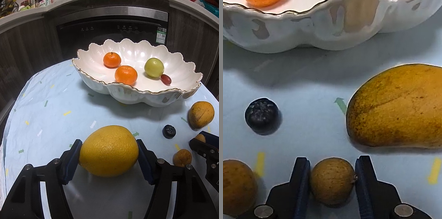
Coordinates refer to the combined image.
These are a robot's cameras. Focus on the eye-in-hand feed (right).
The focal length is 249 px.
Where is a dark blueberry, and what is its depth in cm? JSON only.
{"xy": [262, 115], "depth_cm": 14.2}
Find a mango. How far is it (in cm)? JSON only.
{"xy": [413, 105], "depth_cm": 11.4}
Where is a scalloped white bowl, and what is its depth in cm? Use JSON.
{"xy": [287, 31], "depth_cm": 12.9}
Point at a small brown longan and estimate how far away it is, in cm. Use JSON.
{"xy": [331, 181], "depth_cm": 10.6}
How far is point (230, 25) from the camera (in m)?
0.12
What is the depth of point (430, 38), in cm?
18.9
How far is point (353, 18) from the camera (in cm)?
11.9
